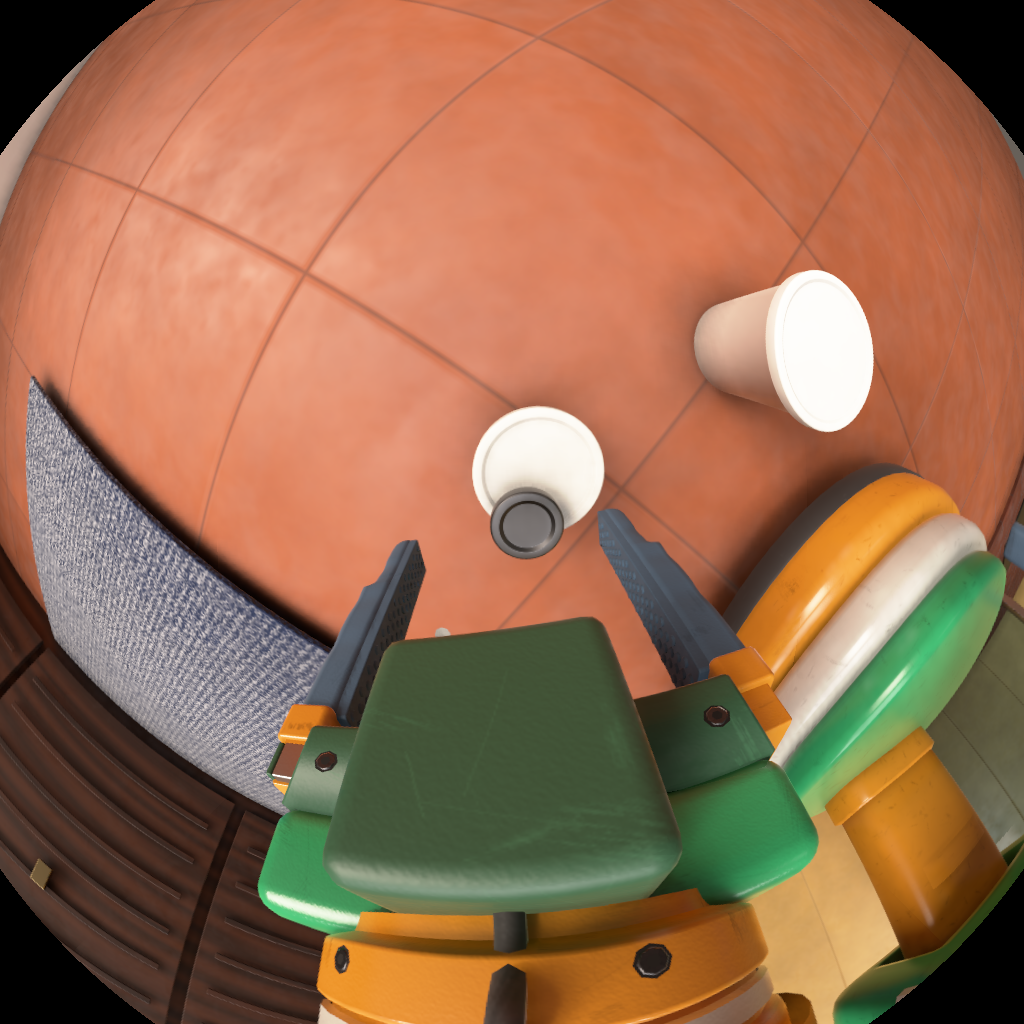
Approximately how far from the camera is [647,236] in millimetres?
213

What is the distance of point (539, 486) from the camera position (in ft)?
0.69

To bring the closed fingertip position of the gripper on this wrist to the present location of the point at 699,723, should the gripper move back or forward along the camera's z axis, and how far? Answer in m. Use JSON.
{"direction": "back", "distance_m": 0.119}

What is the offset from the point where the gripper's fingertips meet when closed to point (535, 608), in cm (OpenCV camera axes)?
(2.2, 7.2, 15.6)

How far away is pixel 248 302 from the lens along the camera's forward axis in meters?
0.21

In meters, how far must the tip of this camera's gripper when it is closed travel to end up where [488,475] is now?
0.05

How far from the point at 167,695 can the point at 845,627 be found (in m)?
0.81

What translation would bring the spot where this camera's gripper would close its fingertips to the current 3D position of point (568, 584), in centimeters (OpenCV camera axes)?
(5.0, 4.9, 14.8)

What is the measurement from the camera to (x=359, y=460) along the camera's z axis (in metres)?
0.27

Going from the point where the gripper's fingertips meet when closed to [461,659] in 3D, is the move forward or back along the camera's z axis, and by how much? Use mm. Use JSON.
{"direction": "back", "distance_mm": 124}

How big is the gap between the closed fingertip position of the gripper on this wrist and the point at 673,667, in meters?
0.10

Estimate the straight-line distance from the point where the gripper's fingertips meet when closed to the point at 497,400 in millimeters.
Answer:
129

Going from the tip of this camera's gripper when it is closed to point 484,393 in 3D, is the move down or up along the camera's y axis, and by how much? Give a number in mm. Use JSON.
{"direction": "up", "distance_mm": 97}

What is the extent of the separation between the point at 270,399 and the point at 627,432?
281mm

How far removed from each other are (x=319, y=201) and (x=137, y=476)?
0.33m

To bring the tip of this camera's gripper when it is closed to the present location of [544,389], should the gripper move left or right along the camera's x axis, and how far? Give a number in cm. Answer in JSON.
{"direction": "right", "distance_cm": 2.4}

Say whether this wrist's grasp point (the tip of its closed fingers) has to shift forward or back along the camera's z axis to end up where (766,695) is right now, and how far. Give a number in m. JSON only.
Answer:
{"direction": "back", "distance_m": 0.109}

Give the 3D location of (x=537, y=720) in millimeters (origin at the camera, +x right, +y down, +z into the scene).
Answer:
(3, 21, 34)

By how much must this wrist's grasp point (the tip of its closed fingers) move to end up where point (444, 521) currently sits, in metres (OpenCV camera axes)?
(-0.052, -0.006, 0.122)

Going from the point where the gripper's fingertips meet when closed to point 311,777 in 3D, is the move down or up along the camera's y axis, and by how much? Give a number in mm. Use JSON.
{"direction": "down", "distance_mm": 32}
